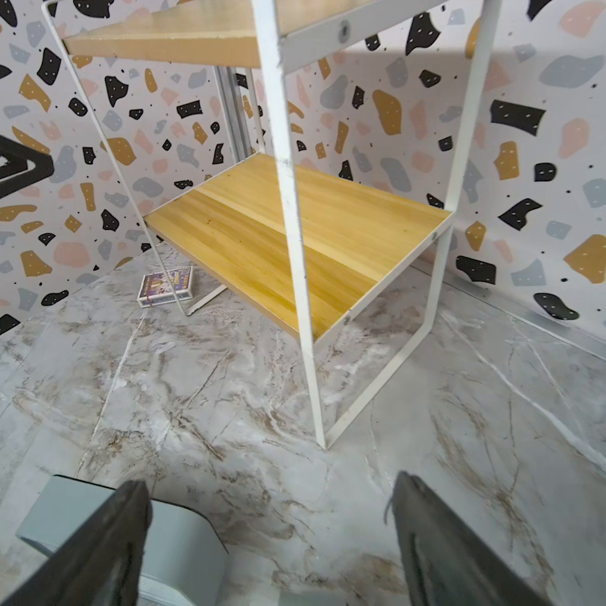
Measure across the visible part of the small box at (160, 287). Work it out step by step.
Actual span ≈ 9.1 cm
Opposite edges: (139, 292), (192, 282)
Span in the image = √((192 − 139)² + (292 − 282)²) = 54 px
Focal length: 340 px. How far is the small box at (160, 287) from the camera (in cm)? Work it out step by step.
Depth = focal length × actual span / span in the image = 340 × 9.1 / 54 = 57.3 cm
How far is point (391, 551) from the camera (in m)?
0.289
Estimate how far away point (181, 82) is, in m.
0.652
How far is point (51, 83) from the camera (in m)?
0.539
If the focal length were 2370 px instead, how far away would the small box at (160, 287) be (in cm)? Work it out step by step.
Depth = focal length × actual span / span in the image = 2370 × 9.1 / 54 = 399.4 cm
